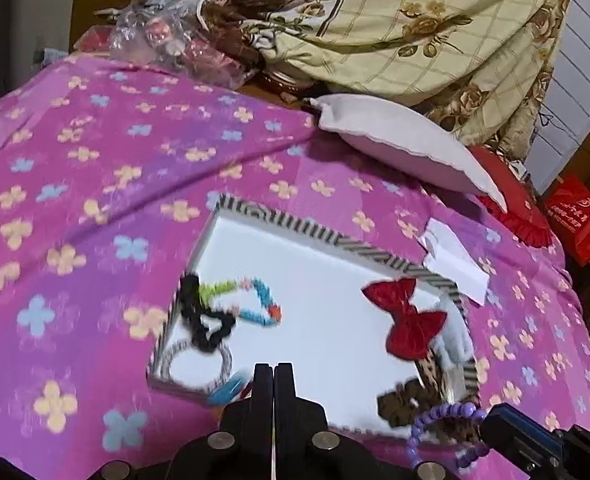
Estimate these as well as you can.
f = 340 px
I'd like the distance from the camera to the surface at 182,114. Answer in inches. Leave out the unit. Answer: 22.2
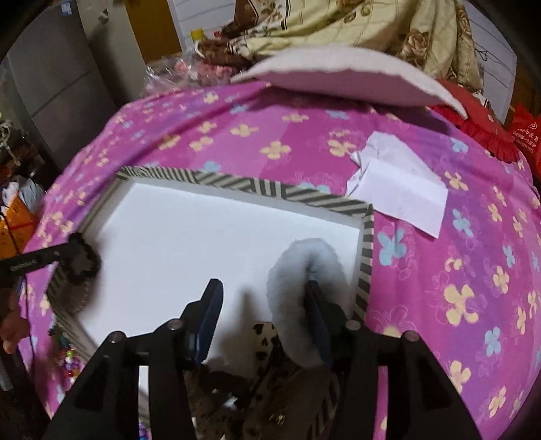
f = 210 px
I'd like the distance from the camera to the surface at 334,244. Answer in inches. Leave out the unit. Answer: 7.0
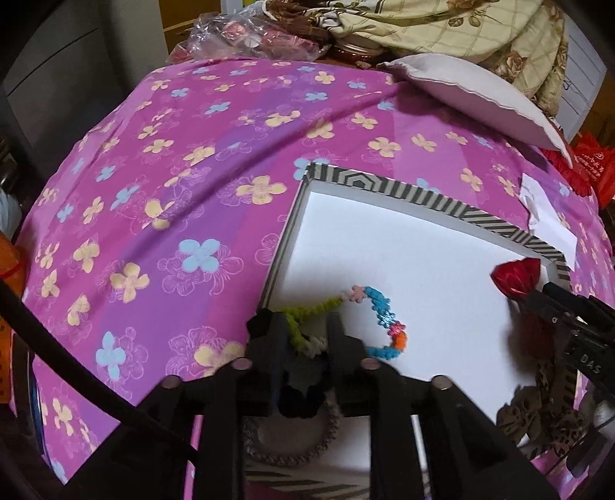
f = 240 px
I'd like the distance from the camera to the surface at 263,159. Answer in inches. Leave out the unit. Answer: 9.0
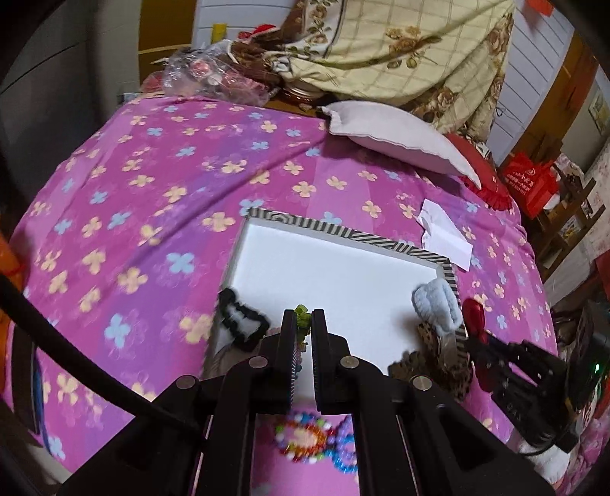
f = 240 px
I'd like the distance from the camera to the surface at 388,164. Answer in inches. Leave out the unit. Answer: 20.9
